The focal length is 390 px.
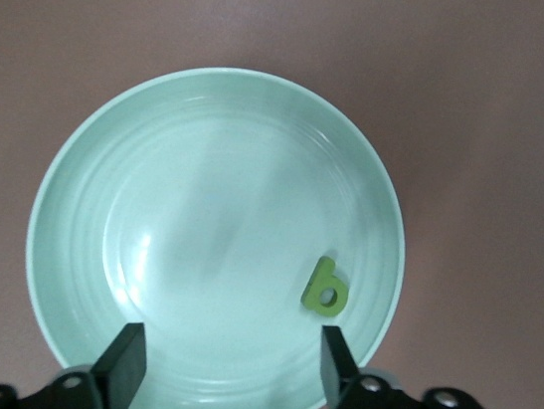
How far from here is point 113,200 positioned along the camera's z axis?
0.207m

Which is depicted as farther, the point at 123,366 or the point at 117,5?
the point at 117,5

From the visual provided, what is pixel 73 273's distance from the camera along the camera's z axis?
0.662 ft

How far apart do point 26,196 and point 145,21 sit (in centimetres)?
11.9

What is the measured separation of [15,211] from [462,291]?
0.895 ft

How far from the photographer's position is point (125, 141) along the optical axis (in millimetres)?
201

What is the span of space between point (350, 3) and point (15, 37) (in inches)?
7.49

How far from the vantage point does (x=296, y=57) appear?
22.5 centimetres

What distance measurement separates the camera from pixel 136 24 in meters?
0.211

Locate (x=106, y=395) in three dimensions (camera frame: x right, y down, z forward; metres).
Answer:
(-0.050, 0.058, 0.115)

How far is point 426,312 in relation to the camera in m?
0.246

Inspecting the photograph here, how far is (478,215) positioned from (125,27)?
0.789 feet

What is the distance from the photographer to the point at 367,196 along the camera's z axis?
220 millimetres

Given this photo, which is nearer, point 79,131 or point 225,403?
point 79,131

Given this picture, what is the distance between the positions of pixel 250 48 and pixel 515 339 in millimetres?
251

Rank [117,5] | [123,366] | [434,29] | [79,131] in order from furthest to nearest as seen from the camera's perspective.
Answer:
[434,29] → [117,5] → [79,131] → [123,366]

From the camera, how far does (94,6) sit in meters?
0.208

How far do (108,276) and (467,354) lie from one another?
22.8 cm

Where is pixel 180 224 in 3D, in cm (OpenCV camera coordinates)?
(-5.2, 1.1, 21.6)

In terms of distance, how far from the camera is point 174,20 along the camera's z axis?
8.42 inches

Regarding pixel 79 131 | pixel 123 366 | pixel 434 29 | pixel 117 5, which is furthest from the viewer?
pixel 434 29

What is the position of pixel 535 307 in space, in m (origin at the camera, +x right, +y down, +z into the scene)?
(0.173, 0.068, 0.256)
